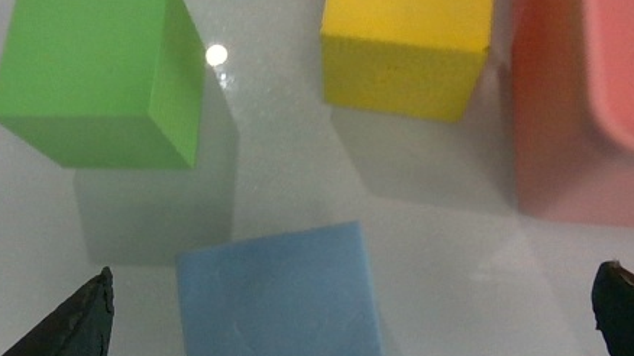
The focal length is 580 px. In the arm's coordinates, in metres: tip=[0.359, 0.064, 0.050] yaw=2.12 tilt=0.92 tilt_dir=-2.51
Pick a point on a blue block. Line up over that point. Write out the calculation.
Blue block: at (278, 316)
Where the gripper would land: (333, 327)
Gap right in the picture ~ -0.017 m
Gap up in the picture ~ 0.003 m
Picture right, in the arm's axes = (cos(yaw), sin(yaw)) = (cos(2.12), sin(2.12)) = (-0.522, 0.853)
Picture up, in the arm's axes = (-sin(yaw), cos(yaw)) = (-0.853, -0.522)
Move = gap right * picture right + gap up * picture up = -0.017 * (-0.522, 0.853) + 0.003 * (-0.853, -0.522) = (0.006, -0.016) m
Target = tip + move = (0.359, 0.064) + (0.006, -0.016) = (0.365, 0.048) m
Length of the move = sqrt(0.006**2 + (-0.016)**2) = 0.017 m
Lined up before moving (within 0.02 m)? 0.017 < 0.02, so yes
